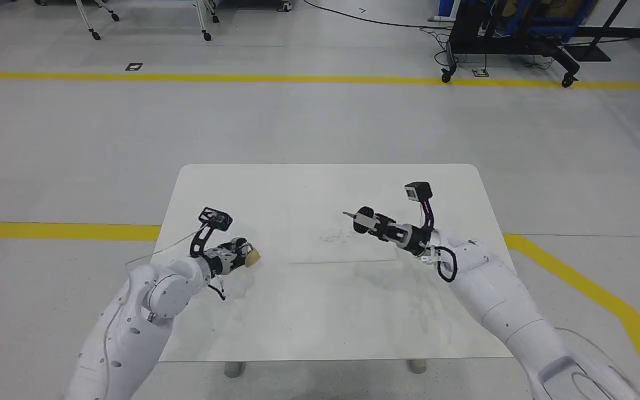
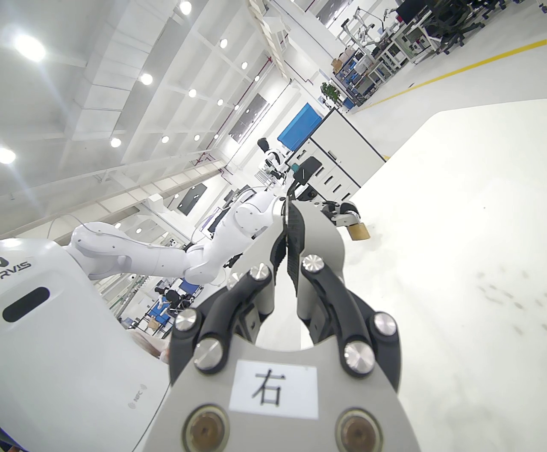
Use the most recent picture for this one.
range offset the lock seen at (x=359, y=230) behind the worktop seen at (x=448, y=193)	0.09 meters.
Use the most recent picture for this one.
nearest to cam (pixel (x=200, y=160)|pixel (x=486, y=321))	Pixel (x=486, y=321).
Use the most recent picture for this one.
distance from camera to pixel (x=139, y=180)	4.98 meters.
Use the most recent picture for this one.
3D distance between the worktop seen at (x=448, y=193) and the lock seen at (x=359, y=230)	0.16 meters.
